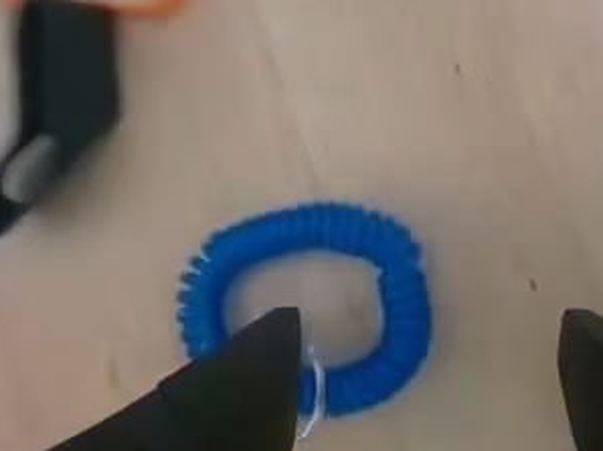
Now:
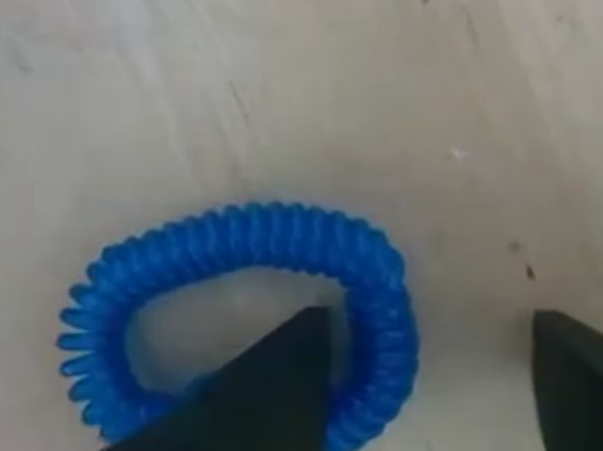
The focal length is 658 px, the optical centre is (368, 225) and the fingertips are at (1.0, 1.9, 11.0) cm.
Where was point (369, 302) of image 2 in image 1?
[390, 279]
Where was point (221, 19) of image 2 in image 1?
[318, 80]
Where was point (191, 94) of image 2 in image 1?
[291, 131]
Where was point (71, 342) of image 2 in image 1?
[187, 297]
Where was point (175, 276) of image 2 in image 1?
[261, 251]
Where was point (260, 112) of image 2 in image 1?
[336, 144]
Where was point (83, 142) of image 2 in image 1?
[218, 160]
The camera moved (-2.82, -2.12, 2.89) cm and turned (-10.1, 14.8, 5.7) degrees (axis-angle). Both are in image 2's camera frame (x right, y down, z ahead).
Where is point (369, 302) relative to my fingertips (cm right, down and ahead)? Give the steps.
Match in image 1: (390, 279)
Lens distortion: small
Corrected for the turn = (390, 279) rotated by (10.1, -14.8, -5.7) degrees = (217, 168)
Shift in x = 217 − 369 = -152 px
Pixels from centre = 217 − 368 = -151 px
Depth = (focal length × move right − pixels from centre × move ahead) ÷ shift = (658 × (-2.82) − (-151) × 2.89) ÷ (-152) = (-1855.56 − (-436.39)) ÷ (-152) = -1419.17 ÷ (-152) = 9.3 cm
Right of the camera = (x − centre x) × depth ÷ focal length = (369 − 368) × 9.3 ÷ 658 = 0.0 cm
Down from the camera = (y − centre y) × depth ÷ focal length = (302 − 225) × 9.3 ÷ 658 = 1.1 cm
Offset = (right, down, depth) − fingertips = (0.0, 1.1, 9.3) − (1.0, 1.9, 11.0) = (-1.0, -0.8, -1.7) cm
Between the fingers? maybe
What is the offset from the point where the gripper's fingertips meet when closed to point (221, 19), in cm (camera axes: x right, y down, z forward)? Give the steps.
Match in image 1: (318, 80)
Lens distortion: small
Corrected for the turn = (318, 80) rotated by (10.1, -14.8, -5.7) degrees = (108, -46)
Shift in x = 108 − 221 = -113 px
Pixels from centre = 108 − 368 = -260 px
Depth = (focal length × move right − pixels from centre × move ahead) ÷ shift = (658 × (-2.82) − (-260) × 2.89) ÷ (-113) = (-1855.56 − (-751.4)) ÷ (-113) = -1104.16 ÷ (-113) = 9.8 cm
Right of the camera = (x − centre x) × depth ÷ focal length = (221 − 368) × 9.8 ÷ 658 = -2.2 cm
Down from the camera = (y − centre y) × depth ÷ focal length = (19 − 225) × 9.8 ÷ 658 = -3.1 cm
Offset = (right, down, depth) − fingertips = (-2.2, -3.1, 9.8) − (1.0, 1.9, 11.0) = (-3.2, -5.0, -1.2) cm
Between the fingers? no
